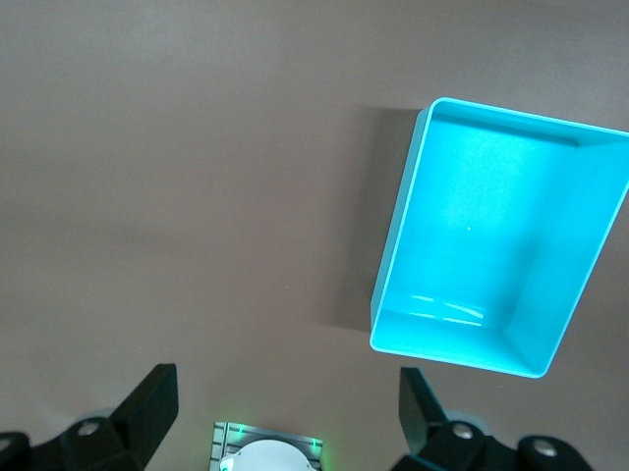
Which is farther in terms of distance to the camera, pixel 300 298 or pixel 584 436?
pixel 584 436

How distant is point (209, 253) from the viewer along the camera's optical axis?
22.77 inches

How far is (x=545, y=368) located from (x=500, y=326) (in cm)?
10.8

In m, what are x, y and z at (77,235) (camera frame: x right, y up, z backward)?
(-0.367, 0.003, -0.577)

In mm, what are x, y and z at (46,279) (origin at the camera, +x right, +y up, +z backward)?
(-431, -67, -601)

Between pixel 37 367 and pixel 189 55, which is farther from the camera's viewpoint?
pixel 37 367

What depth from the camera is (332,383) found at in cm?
63.9

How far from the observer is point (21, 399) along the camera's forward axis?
674mm

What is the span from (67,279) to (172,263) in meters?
0.177

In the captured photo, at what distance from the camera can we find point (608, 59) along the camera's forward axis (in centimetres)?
48.1

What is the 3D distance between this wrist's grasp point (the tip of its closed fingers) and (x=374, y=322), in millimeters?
349

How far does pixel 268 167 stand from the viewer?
53.7 centimetres

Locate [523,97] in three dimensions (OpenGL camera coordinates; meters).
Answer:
(0.273, 0.185, -0.498)

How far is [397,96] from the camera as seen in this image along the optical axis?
19.83 inches

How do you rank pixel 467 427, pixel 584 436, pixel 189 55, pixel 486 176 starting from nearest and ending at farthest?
pixel 467 427 < pixel 189 55 < pixel 486 176 < pixel 584 436

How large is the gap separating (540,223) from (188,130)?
1.699 feet

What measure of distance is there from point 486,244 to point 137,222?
0.521m

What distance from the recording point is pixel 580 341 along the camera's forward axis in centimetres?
60.0

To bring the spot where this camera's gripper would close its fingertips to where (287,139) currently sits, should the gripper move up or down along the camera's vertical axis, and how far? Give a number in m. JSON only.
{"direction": "up", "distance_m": 0.194}

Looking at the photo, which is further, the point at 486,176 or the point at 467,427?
the point at 486,176

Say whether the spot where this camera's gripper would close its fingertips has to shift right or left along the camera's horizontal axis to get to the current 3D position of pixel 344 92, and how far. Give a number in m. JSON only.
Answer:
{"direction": "right", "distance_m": 0.047}

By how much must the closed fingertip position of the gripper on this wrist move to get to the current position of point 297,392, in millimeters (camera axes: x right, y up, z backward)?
(-23, -207, -484)

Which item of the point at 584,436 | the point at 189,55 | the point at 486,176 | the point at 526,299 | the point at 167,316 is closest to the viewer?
the point at 189,55

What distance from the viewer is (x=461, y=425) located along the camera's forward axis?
0.107 metres

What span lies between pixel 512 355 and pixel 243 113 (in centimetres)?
51.4

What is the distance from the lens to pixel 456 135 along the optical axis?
0.515 m

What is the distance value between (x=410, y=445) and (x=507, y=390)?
0.606 meters
